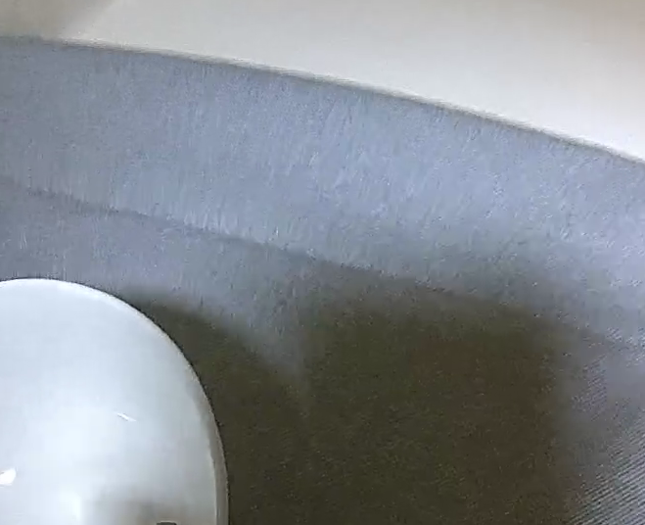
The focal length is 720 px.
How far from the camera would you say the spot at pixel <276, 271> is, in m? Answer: Around 0.250 m.
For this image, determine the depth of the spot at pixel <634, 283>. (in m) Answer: I'd say 0.226 m.
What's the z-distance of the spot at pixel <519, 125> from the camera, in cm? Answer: About 27.2 cm from the camera.
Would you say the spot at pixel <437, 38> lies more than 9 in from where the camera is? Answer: Yes.
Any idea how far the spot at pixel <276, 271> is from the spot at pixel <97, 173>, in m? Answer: ~0.096 m
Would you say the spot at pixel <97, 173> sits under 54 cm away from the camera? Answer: Yes.
